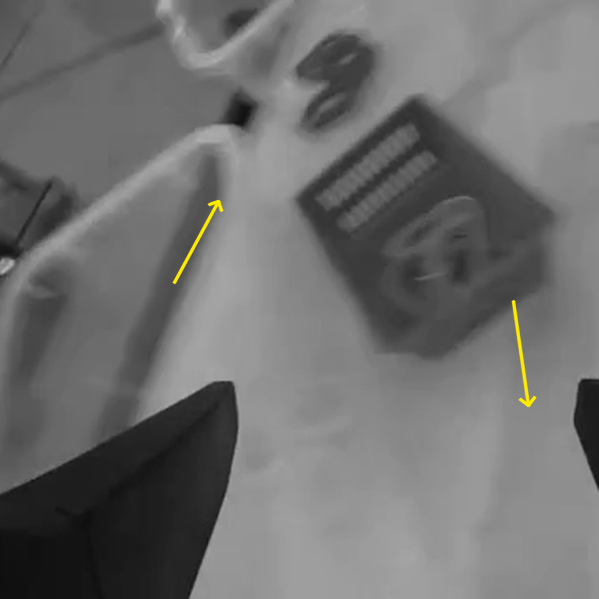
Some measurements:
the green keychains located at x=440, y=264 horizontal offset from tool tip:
4.3 centimetres right
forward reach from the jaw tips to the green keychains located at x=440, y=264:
22.7 centimetres
